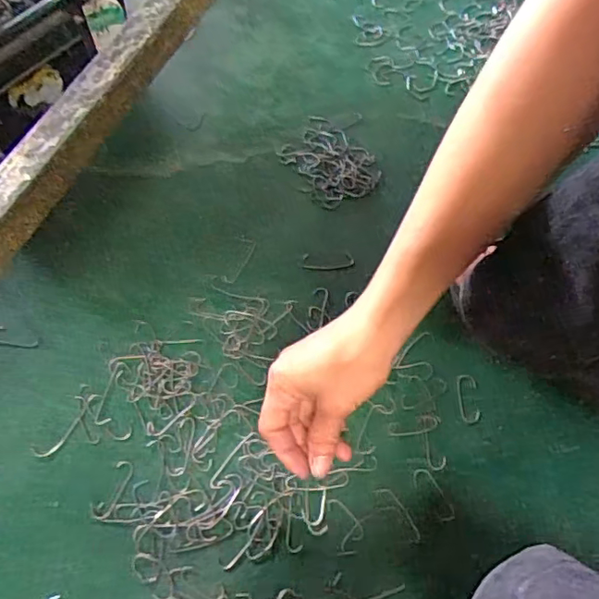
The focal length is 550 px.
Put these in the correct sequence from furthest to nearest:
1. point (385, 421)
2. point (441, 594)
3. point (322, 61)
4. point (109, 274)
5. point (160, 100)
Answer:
point (322, 61) > point (160, 100) > point (109, 274) > point (385, 421) > point (441, 594)

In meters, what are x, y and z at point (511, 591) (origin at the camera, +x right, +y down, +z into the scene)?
(0.093, 0.128, 0.242)

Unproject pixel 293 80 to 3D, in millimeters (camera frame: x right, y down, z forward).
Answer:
(-7, -254, 640)

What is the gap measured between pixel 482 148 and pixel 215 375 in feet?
0.93

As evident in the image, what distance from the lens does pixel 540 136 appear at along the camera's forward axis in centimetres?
27.5

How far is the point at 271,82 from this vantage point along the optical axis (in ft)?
2.09

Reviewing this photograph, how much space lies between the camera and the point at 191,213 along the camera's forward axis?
54.1 centimetres

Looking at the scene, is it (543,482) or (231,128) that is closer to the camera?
(543,482)

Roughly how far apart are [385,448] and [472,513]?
8.1 centimetres

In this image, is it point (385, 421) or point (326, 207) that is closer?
point (385, 421)

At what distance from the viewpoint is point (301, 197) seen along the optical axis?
1.810 feet

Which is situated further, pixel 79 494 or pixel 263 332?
pixel 263 332

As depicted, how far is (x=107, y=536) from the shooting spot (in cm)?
40.8

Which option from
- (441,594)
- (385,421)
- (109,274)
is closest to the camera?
(441,594)

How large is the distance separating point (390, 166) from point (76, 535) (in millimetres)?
435

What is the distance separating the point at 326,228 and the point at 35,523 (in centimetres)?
34.8

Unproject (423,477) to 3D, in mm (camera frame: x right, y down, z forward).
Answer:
(98, 140, 433)

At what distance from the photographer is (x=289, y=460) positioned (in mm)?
365

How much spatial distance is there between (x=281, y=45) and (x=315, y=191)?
227 mm

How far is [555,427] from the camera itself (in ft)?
1.47

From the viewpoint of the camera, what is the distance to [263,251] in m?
0.52

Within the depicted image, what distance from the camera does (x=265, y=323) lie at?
0.49 meters

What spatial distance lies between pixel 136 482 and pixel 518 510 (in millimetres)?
296
